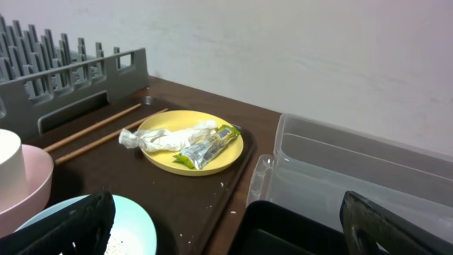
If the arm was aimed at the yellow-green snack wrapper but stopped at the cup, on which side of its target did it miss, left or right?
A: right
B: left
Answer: B
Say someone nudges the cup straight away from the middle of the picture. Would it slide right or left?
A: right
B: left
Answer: B
